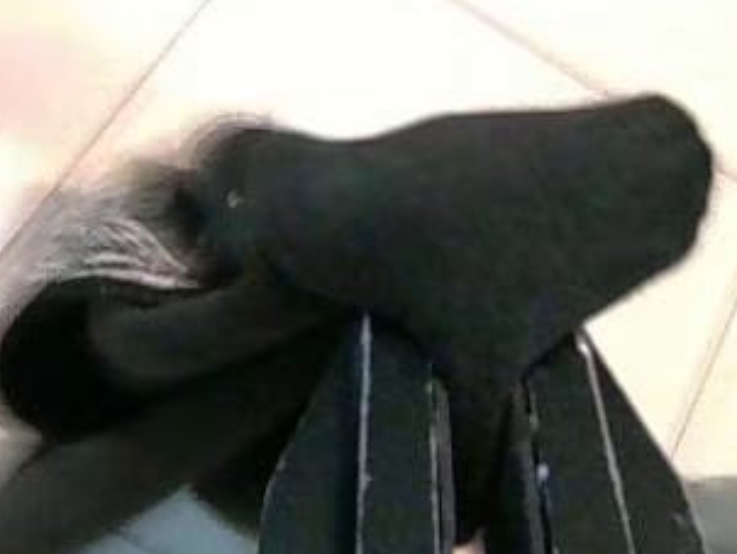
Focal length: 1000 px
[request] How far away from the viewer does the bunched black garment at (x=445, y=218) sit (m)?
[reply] 0.088 metres.
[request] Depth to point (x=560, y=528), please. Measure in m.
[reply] 0.074 metres.
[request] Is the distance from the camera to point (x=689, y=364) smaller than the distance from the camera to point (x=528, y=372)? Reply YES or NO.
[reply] NO.
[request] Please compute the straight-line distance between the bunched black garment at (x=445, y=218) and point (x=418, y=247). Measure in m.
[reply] 0.004 metres.
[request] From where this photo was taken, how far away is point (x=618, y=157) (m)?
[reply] 0.094 metres.
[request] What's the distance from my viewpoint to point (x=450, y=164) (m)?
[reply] 0.091 metres.
